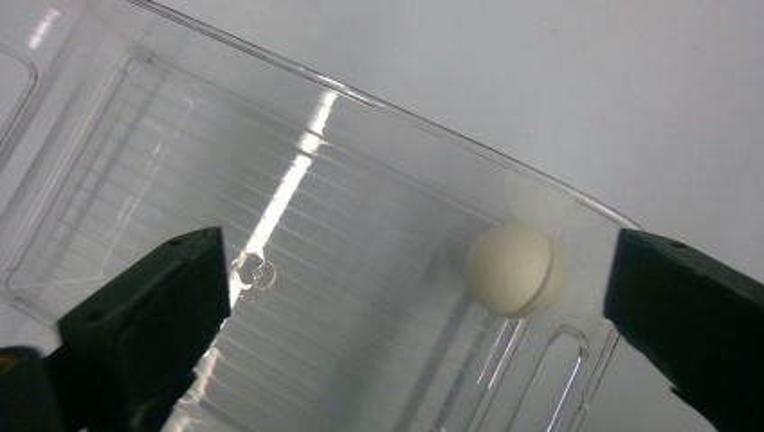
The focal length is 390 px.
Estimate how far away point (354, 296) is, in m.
0.200
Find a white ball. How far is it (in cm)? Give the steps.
Pixel: (512, 269)
Opposite edges: (467, 270), (563, 270)
Apparent span = 563 - 467 = 96 px
Actual span: about 3.7 cm
Distance from the camera = focal length * actual span / apparent span = 390 * 3.7 / 96 = 15.0 cm
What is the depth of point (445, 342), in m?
0.195
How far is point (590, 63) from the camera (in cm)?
20.3
